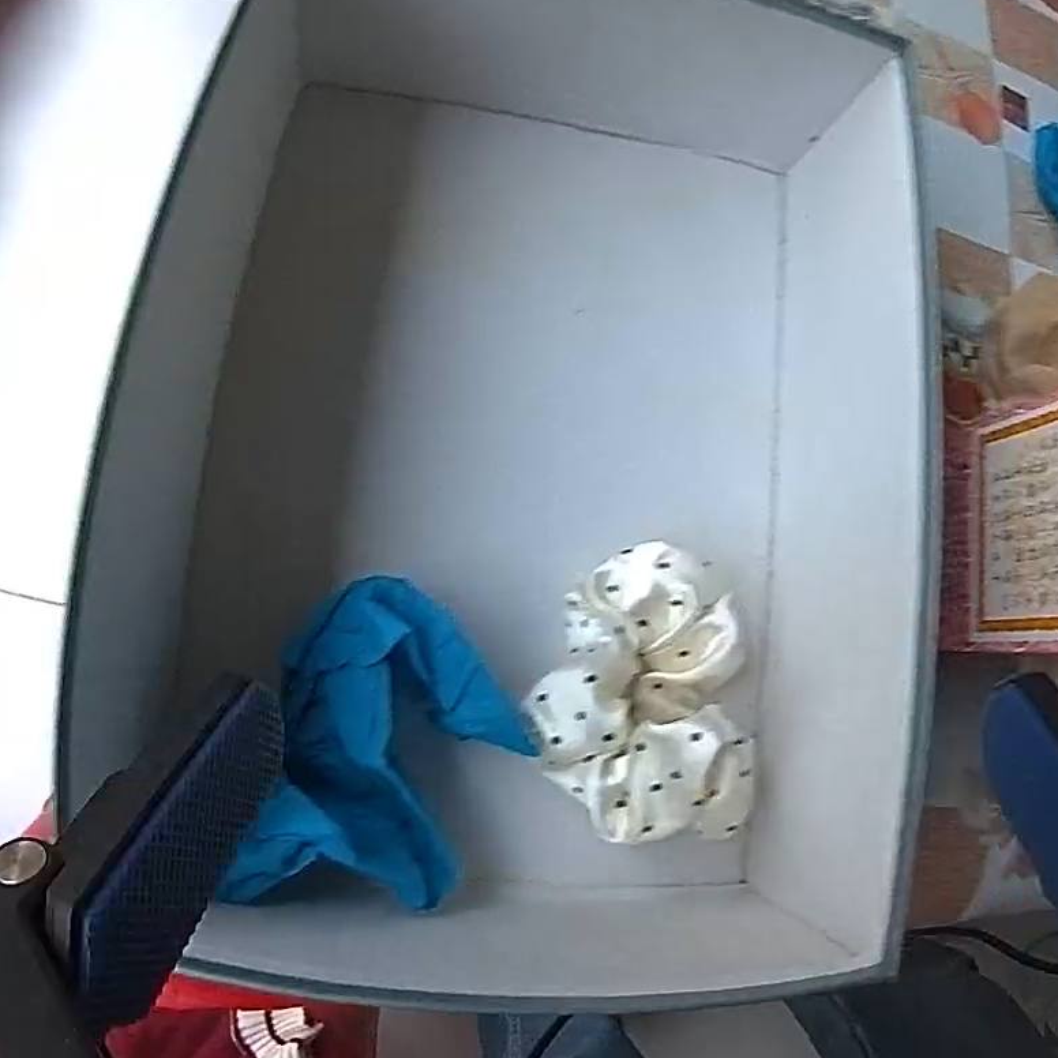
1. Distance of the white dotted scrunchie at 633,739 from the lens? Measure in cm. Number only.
23.7
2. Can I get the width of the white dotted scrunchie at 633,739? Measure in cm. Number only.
6.0
